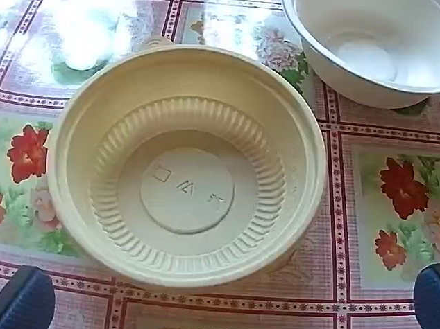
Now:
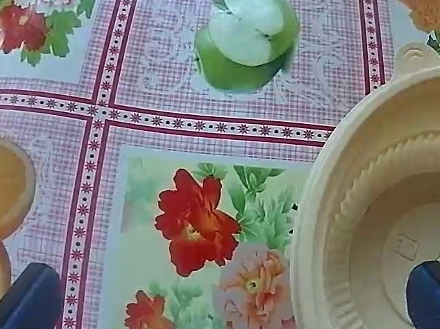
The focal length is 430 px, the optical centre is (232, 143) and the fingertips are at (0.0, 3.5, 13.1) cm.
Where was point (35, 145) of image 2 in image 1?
out of view
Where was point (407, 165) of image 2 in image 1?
[163, 122]
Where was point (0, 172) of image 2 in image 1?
out of view
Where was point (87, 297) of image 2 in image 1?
out of view
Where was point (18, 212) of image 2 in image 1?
out of view
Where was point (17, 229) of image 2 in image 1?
out of view
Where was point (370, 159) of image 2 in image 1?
[130, 113]
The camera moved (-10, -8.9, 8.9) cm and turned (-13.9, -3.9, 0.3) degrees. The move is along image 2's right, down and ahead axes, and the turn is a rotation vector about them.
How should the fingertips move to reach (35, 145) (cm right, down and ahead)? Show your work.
In image 1: out of view, so can't triangulate
Estimated depth ≈ 17.3 cm
Right of the camera ≈ -8.6 cm
Down from the camera ≈ 0.1 cm
From the fingertips = (right, down, depth) − fingertips = (-8.6, 0.1, 17.3) − (0.0, 3.5, 13.1) = (-8.6, -3.4, 4.2) cm
Would the fingertips close on that exact spot? no
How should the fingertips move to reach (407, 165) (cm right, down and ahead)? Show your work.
In image 1: (163, 122)
Lens distortion: large, but it has little effect on this depth
With the camera's turn undone = (163, 122) rotated by (13.9, 3.9, -0.3) degrees = (190, 15)
Parallax in x = 190 − 407 = -217 px
Pixels from centre = 190 − 232 = -42 px
Depth = (focal length × move right − pixels from centre × move ahead) / parallax = (430 × (-10) − (-42) × 8.9) / (-217) = (-4300 − (-373.8)) / (-217) = -3926.2 / (-217) = 18.1 cm
Right of the camera ≈ 7.8 cm
Down from the camera ≈ 1.0 cm
From the fingertips = (right, down, depth) − fingertips = (7.8, 1.0, 18.1) − (0.0, 3.5, 13.1) = (7.8, -2.5, 5.0) cm
Would the fingertips close on that exact spot? no
